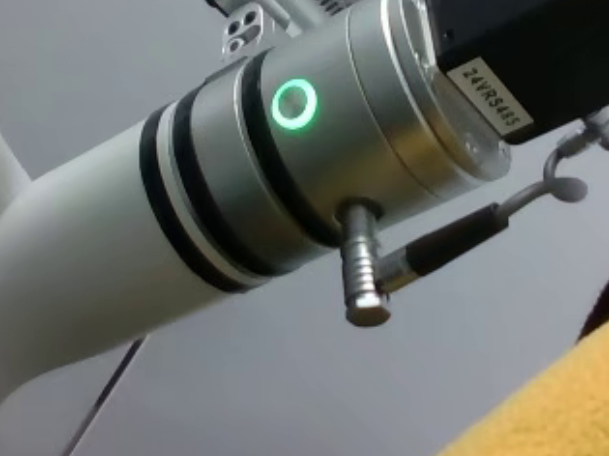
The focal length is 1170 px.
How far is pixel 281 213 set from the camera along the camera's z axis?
0.28 meters

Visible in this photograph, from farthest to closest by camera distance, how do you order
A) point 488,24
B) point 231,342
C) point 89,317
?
point 231,342 → point 89,317 → point 488,24

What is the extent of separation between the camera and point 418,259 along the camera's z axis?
0.887 ft

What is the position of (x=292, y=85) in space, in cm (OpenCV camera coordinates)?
(-0.3, -3.3, 27.4)

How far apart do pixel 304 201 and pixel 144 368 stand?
1.184 ft

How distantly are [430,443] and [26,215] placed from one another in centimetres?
38.6

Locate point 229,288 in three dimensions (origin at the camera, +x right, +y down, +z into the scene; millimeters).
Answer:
(-20, 16, 310)

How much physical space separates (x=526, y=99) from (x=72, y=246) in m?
0.13

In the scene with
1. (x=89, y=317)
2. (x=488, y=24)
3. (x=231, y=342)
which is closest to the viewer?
(x=488, y=24)

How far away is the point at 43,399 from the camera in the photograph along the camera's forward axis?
61.2cm

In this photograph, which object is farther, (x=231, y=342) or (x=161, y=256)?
(x=231, y=342)

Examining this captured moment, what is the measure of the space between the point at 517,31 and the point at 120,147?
115mm

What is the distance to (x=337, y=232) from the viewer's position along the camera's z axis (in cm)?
28.4

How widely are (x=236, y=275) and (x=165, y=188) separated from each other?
0.03 meters

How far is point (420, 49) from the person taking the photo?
0.854 feet

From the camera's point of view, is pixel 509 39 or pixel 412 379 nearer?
pixel 509 39

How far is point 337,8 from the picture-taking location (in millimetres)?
357

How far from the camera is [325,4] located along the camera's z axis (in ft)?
1.17

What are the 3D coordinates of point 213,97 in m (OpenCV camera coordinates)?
(-0.023, -0.033, 0.293)

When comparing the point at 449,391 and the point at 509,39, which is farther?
the point at 449,391

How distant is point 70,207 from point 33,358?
0.162 feet

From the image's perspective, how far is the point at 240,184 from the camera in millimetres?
283

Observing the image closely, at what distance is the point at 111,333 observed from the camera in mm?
328
